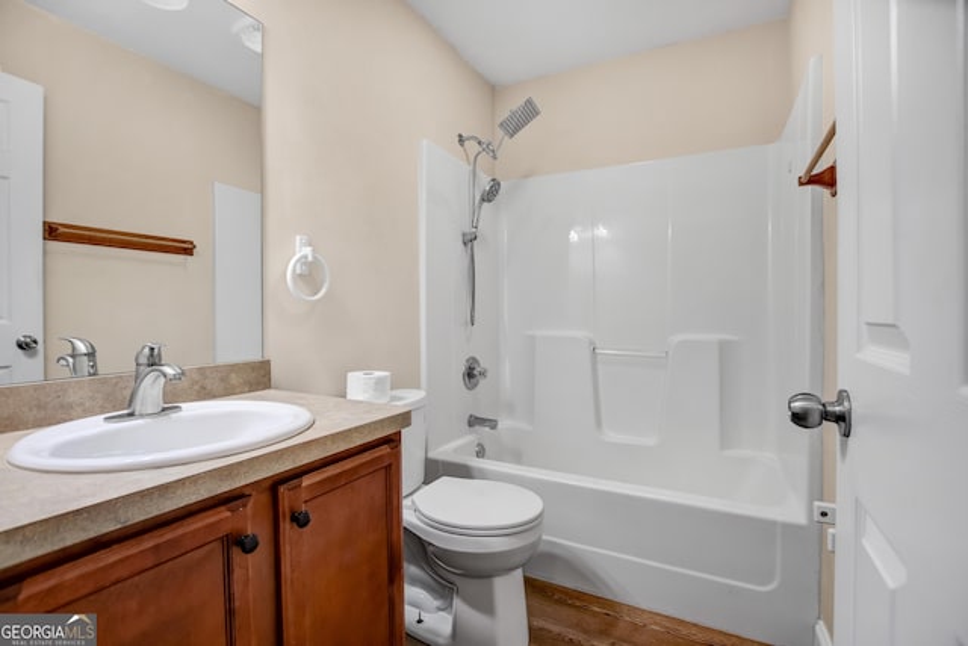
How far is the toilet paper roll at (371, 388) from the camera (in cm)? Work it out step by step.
Endpoints: (345, 386), (391, 386)
Actual size ~ 15.9 cm
Size in the image = 391 - 345 = 46 px
Focal length ~ 440 px
Depth = focal length * actual size / size in the image = 440 * 15.9 / 46 = 152.1 cm
